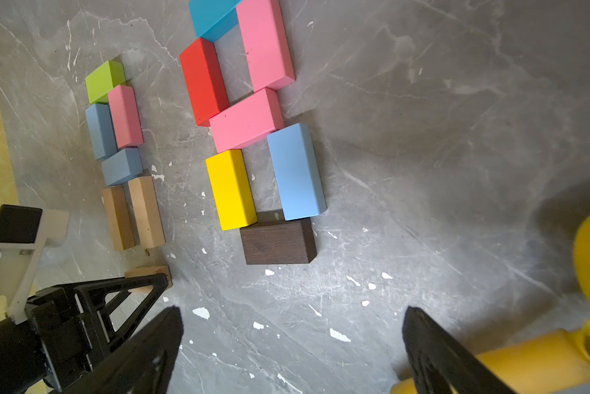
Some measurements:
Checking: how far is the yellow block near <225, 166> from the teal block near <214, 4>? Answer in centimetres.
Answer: 11.6
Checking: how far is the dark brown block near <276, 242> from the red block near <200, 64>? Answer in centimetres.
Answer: 14.8
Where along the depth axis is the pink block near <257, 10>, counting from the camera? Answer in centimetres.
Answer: 16.3
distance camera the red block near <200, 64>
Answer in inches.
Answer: 7.6
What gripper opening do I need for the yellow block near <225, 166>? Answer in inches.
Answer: 1.3
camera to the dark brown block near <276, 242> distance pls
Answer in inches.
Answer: 7.0
